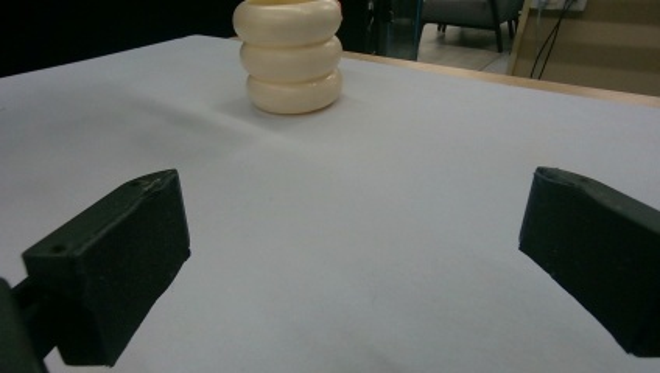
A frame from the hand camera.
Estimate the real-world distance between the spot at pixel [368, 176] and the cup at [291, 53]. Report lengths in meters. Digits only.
0.141

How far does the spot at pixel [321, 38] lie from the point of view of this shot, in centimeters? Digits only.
30.6

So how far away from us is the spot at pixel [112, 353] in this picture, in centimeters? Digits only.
6.2

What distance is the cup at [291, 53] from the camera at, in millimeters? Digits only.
305

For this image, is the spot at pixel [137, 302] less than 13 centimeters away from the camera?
Yes

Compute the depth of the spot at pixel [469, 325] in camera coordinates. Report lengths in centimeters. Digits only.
14.8

